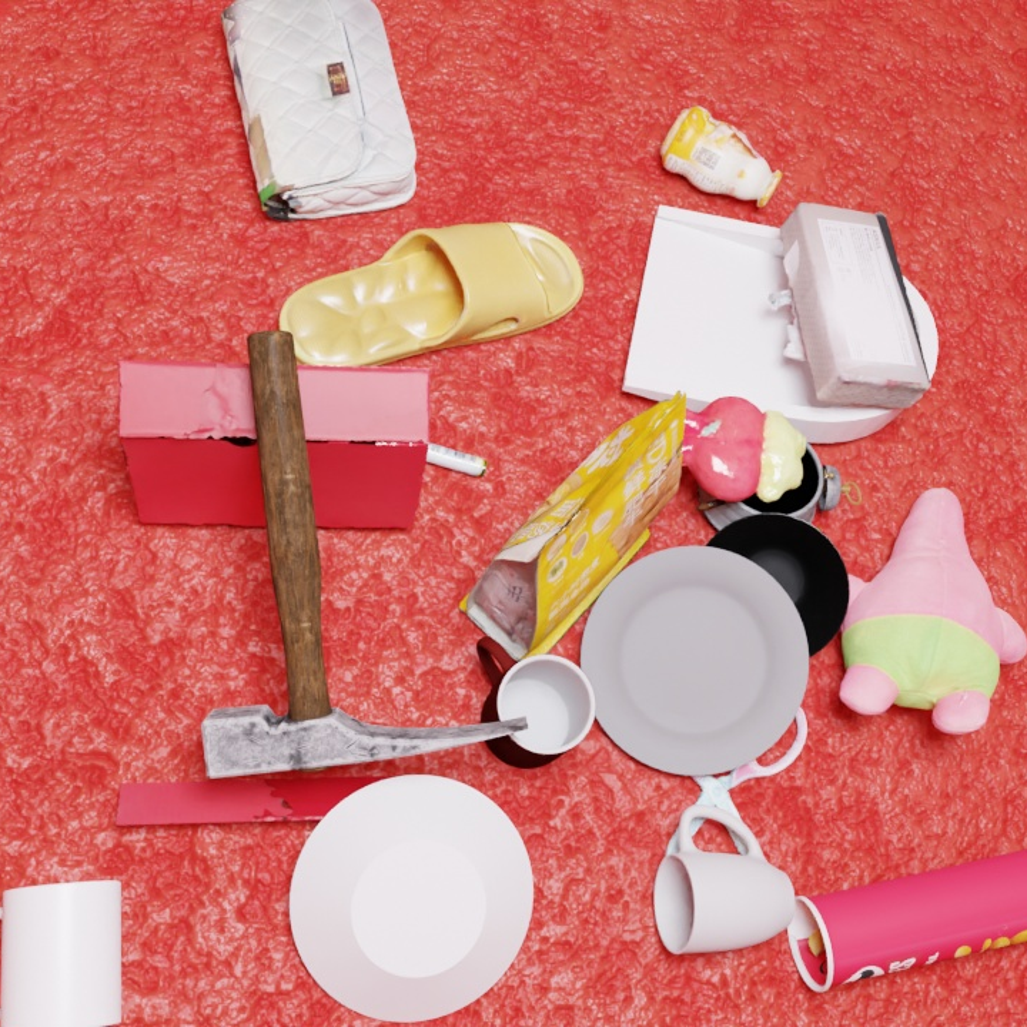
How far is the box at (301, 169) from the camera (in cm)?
95.0
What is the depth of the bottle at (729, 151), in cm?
118.2
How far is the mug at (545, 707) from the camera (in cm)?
98.1
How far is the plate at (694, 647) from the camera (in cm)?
102.7
